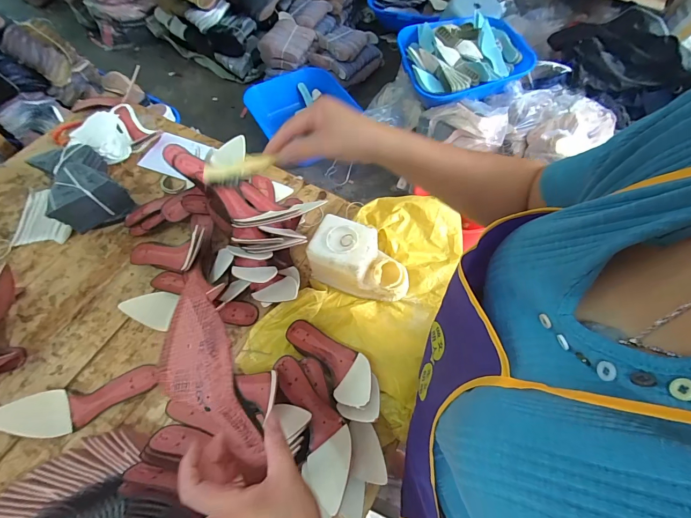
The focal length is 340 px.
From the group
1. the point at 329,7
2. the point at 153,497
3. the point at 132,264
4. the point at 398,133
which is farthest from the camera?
the point at 329,7

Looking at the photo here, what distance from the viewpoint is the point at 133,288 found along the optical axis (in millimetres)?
765

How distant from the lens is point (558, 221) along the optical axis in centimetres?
25.5

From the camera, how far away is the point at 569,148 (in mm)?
1523

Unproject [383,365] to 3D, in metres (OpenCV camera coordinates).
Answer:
(0.071, 0.197, 0.621)

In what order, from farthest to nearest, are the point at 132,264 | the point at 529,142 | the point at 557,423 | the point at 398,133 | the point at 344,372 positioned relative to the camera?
the point at 529,142 → the point at 132,264 → the point at 344,372 → the point at 398,133 → the point at 557,423

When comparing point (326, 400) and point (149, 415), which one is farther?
point (149, 415)

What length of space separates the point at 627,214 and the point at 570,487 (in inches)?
6.38

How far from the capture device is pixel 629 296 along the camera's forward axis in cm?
19.8

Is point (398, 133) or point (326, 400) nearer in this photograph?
point (398, 133)

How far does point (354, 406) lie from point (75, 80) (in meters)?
2.223

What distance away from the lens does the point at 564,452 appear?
6.78 inches

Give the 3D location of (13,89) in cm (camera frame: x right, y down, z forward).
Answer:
(-155.3, -79.6, 166.8)

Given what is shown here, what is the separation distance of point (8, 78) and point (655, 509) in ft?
8.055

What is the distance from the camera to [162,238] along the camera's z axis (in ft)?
2.667

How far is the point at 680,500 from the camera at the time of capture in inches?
5.17

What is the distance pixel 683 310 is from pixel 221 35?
99.09 inches

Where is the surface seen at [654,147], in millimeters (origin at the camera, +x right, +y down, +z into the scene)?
(215, -78, 229)

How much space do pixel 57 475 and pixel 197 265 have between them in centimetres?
38.7

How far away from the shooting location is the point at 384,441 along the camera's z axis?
0.617 meters

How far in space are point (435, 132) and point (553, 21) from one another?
1358 millimetres

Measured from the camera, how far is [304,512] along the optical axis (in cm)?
29.7

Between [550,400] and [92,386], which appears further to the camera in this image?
[92,386]
